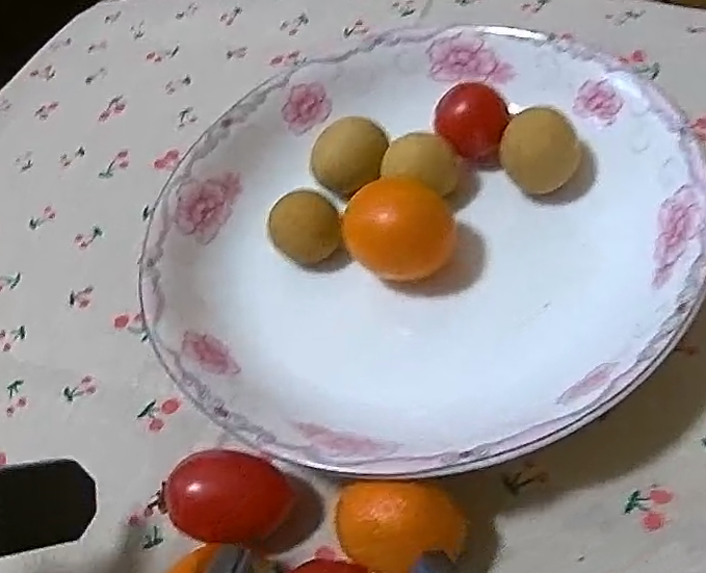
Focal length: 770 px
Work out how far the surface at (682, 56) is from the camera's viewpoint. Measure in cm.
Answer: roughly 29.4 centimeters
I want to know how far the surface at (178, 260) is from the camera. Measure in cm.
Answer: roughly 26.1 centimeters
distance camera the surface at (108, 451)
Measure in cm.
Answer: roughly 25.2 centimeters
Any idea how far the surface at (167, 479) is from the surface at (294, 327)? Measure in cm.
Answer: roughly 6.7 centimeters
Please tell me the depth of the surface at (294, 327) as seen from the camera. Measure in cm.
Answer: roughly 25.6 centimeters
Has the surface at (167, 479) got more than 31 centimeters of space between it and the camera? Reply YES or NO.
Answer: NO
